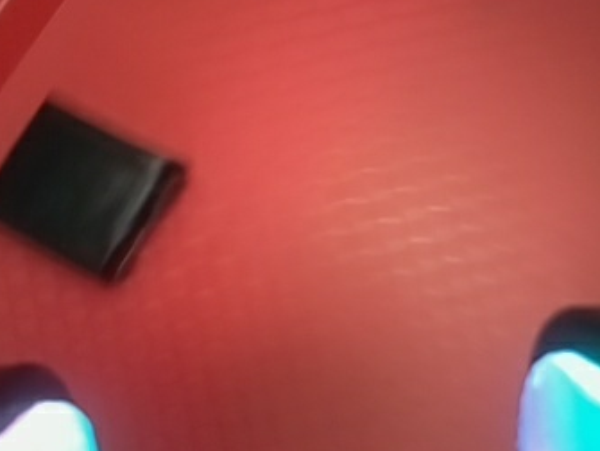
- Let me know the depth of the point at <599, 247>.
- 7.2 inches.
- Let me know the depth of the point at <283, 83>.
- 7.6 inches.
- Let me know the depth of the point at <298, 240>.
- 7.3 inches.
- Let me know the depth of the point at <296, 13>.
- 7.7 inches.
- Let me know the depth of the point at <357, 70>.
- 7.6 inches.
